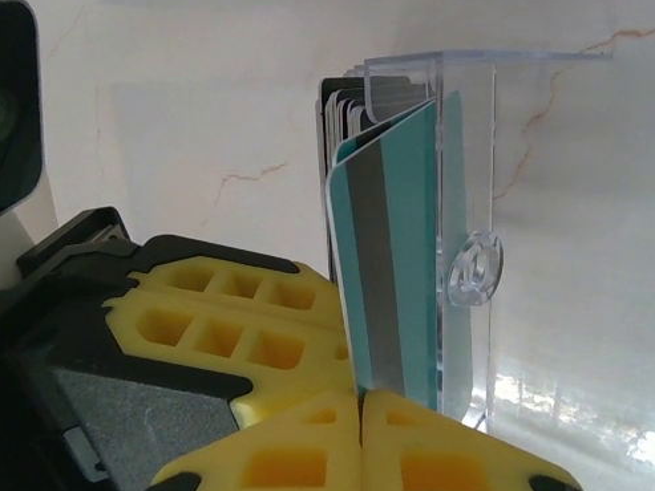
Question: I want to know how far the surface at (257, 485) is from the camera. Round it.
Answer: I'd say 0.07 metres.

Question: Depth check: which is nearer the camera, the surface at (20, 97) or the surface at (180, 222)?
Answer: The surface at (20, 97) is nearer.

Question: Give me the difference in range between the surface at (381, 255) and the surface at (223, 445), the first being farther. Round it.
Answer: About 0.02 metres further away.

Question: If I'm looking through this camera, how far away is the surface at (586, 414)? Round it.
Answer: Maybe 0.20 metres.

